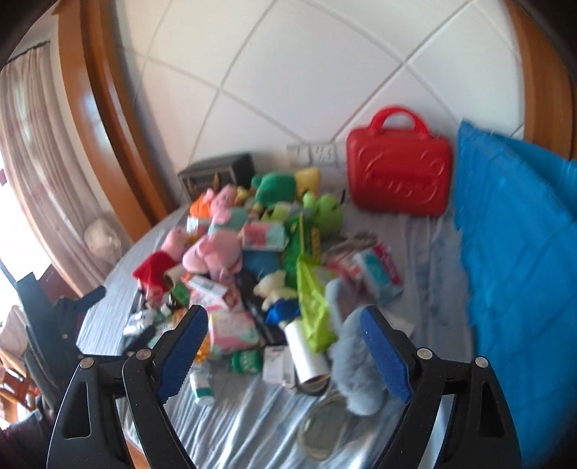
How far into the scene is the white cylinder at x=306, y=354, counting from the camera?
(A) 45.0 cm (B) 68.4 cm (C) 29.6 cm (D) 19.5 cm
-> C
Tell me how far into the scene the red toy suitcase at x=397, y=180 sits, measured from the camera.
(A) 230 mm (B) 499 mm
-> B
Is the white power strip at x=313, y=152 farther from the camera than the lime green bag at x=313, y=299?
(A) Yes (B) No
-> A
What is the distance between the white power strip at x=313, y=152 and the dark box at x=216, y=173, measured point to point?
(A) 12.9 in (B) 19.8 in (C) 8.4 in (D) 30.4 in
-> A
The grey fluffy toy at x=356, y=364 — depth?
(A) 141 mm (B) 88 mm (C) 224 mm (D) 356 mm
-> C
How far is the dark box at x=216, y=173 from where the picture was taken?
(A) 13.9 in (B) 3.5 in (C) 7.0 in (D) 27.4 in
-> D
